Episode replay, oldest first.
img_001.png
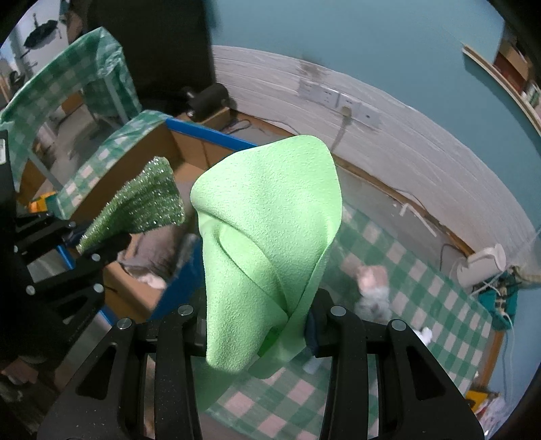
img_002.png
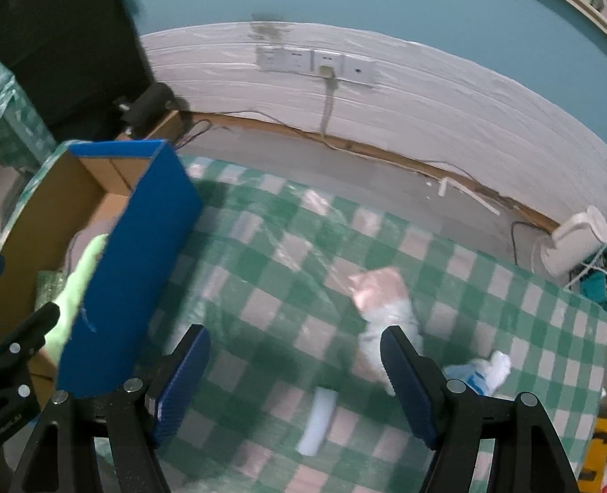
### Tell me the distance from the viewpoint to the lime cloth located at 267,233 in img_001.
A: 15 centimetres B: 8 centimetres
B

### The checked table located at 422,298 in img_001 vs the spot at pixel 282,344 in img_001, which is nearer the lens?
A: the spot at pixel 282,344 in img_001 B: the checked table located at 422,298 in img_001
A

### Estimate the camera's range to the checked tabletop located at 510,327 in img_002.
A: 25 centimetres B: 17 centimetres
A

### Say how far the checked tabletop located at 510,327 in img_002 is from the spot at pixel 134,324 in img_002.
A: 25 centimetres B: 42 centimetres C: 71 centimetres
B

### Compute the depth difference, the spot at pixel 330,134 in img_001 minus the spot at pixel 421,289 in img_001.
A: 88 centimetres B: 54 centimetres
B

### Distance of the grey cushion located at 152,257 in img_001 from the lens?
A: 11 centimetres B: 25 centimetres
B

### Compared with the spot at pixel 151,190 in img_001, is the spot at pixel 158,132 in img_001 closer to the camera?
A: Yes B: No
B

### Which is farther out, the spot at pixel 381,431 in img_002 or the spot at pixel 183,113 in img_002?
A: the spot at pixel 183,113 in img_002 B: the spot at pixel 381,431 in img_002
A

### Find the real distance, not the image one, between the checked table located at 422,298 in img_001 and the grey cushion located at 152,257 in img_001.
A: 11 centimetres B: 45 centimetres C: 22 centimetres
B

